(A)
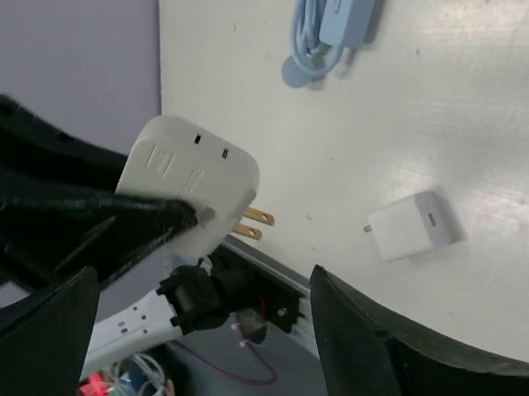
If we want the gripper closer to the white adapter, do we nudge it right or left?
Left.
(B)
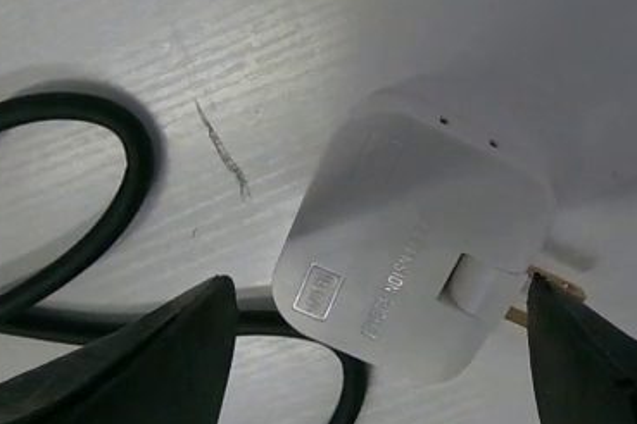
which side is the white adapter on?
Right.
